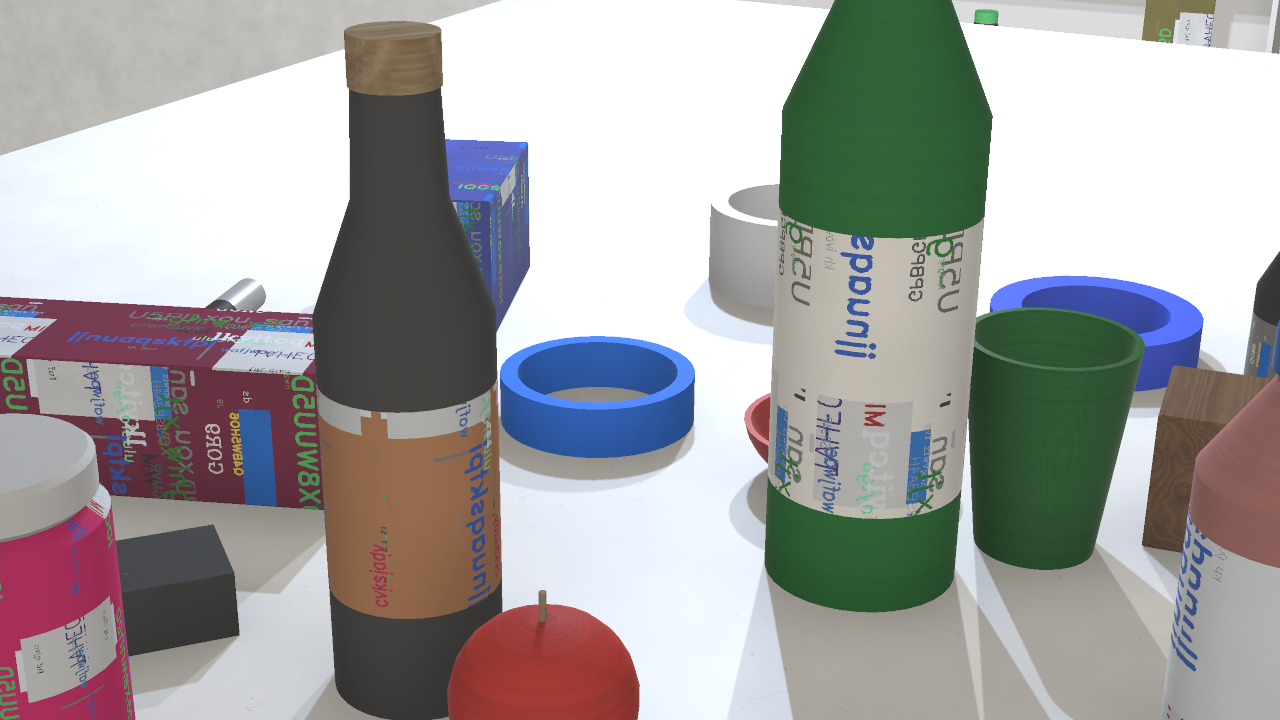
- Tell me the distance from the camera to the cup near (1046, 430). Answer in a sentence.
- The depth is 68.5 cm.
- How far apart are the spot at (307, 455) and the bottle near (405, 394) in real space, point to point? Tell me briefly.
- About 19.7 cm apart.
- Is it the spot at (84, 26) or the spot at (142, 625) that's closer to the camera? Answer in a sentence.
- The spot at (142, 625) is closer to the camera.
